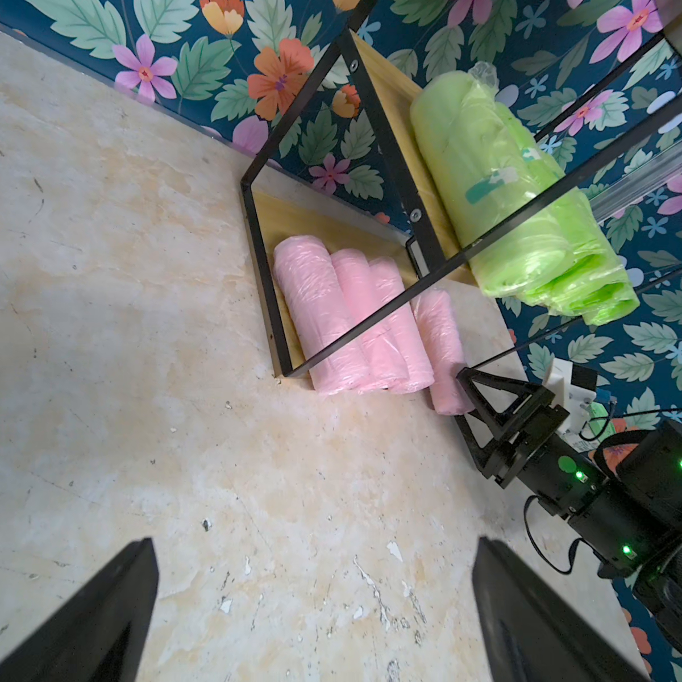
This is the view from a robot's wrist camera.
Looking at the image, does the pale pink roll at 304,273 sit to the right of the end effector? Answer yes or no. no
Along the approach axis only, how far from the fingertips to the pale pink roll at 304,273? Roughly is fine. 0.27 meters
